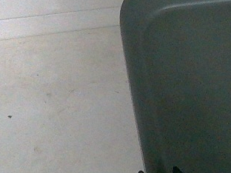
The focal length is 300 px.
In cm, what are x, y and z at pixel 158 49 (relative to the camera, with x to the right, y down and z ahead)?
(2.0, -1.7, 14.0)

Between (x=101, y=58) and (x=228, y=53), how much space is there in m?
0.14

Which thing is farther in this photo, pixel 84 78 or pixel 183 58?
pixel 84 78

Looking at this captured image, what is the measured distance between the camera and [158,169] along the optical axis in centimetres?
10.0

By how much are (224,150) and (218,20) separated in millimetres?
70

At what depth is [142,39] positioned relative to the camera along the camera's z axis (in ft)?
0.47

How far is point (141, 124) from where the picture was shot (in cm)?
11.9

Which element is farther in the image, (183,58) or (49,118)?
(49,118)

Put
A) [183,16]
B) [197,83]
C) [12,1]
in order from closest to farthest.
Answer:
[197,83], [183,16], [12,1]

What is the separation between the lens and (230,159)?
103 millimetres

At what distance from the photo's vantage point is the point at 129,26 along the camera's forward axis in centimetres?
14.9

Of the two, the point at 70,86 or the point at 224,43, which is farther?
the point at 70,86

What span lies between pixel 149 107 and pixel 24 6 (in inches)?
7.49

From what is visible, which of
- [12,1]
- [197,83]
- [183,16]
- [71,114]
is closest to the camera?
[197,83]

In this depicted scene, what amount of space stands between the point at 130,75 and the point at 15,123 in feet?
0.39

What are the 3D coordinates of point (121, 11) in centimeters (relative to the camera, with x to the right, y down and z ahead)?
(0.3, -3.7, 15.2)

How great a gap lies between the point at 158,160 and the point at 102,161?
0.315ft

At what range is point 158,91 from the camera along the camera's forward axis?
0.12m

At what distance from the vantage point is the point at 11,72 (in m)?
0.26

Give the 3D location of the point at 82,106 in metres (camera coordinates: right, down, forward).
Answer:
(-0.025, 0.015, 0.226)

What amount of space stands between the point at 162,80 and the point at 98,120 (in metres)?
0.10

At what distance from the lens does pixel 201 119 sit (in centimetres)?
11.5

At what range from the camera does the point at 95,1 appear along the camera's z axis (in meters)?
0.28
